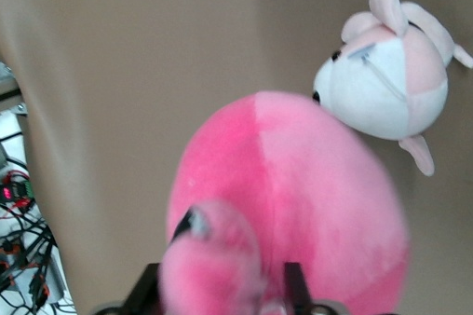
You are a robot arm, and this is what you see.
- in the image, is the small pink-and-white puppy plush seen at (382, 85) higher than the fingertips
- Yes
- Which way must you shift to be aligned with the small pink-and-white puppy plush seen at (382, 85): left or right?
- Right
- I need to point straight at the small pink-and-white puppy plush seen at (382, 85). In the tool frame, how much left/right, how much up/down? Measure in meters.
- Right 0.120 m, up 0.095 m
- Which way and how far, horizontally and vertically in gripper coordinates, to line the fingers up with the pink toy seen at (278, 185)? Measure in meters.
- Right 0.026 m, up 0.040 m
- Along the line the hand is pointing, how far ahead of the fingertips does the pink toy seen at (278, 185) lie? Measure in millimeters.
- 15 mm
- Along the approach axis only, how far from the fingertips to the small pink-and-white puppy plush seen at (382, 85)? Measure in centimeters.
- 13.5 cm
